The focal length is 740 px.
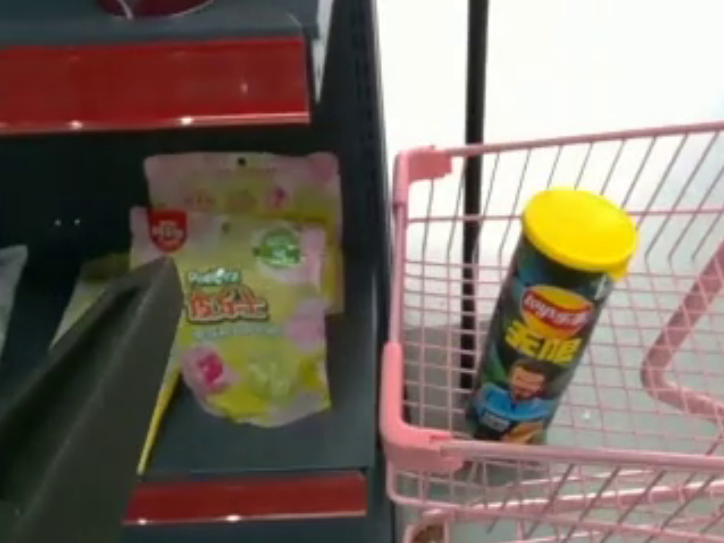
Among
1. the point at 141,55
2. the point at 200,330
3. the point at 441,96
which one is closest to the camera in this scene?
the point at 141,55

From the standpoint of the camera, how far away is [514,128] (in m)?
1.923

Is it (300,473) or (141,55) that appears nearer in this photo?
(141,55)

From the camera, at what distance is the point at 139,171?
79.9 cm

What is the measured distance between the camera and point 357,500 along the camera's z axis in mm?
663

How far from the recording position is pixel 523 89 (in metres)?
2.053

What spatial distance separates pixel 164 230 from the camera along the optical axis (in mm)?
634

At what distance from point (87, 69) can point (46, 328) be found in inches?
19.35

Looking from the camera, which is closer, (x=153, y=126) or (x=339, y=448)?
(x=153, y=126)

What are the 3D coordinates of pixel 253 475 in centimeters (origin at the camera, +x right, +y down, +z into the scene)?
(-9.8, 18.5, 66.7)

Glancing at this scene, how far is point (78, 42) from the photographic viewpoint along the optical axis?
378mm

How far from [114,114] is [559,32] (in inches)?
83.00

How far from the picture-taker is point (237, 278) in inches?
24.39

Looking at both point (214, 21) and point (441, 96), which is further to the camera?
point (441, 96)

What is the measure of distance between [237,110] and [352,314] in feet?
1.367

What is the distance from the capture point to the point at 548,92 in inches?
80.59

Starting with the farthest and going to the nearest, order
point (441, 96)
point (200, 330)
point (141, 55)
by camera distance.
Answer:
point (441, 96) → point (200, 330) → point (141, 55)

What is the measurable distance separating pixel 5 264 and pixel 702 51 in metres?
2.034

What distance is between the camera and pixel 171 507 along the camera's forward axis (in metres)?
0.673

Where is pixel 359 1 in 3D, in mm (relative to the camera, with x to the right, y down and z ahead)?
(-2, -226, 637)

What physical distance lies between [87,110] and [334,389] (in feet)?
1.325

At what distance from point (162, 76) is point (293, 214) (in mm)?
312

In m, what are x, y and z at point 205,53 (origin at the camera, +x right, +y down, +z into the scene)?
(-0.076, -0.106, 0.374)
